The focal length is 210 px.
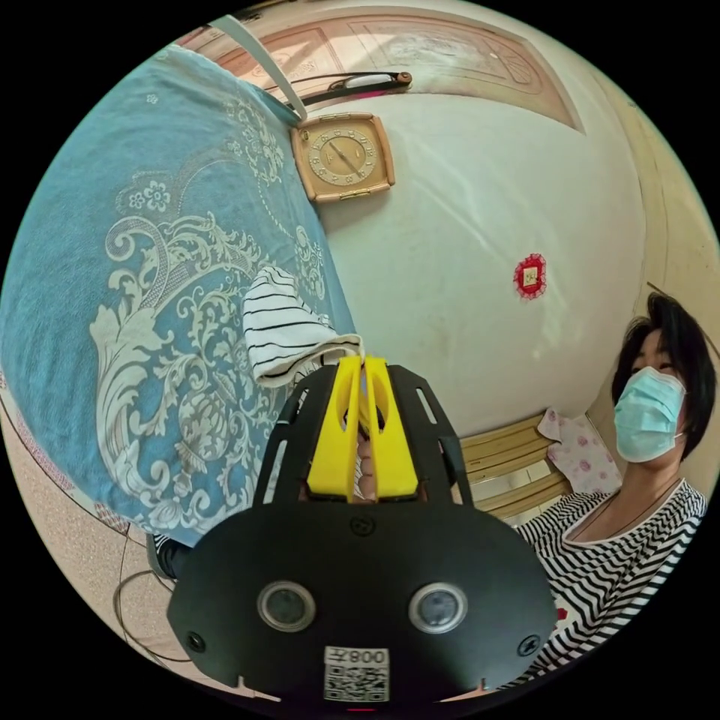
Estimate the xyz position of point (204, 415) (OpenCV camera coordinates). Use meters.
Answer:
(-0.208, 0.065, 0.226)

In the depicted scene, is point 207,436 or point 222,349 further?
point 222,349

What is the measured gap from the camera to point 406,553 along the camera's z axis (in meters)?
0.040

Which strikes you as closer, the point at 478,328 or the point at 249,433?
the point at 249,433

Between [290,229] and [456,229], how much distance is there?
104.4 cm

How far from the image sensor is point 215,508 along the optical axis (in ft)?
0.620

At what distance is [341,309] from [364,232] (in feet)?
1.636

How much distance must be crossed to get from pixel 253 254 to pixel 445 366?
5.583 feet

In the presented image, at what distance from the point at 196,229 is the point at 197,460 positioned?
0.347m

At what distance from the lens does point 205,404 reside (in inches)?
9.12

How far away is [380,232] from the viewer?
1.123 metres

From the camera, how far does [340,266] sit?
124.2cm

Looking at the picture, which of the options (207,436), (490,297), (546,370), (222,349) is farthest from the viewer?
(546,370)

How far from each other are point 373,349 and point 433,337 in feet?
1.589

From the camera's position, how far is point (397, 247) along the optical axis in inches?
46.49

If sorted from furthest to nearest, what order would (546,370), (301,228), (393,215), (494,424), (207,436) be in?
(494,424) > (546,370) > (393,215) > (301,228) > (207,436)

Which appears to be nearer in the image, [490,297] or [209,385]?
[209,385]

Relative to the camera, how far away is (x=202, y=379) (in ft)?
0.772

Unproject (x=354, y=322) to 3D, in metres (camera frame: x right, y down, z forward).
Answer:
(-0.060, -0.318, 1.486)

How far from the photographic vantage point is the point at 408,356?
66.82 inches

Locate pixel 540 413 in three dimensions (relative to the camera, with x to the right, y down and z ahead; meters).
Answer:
(2.493, 0.660, 2.276)

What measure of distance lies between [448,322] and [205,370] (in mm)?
1575

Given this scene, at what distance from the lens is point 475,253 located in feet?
3.890
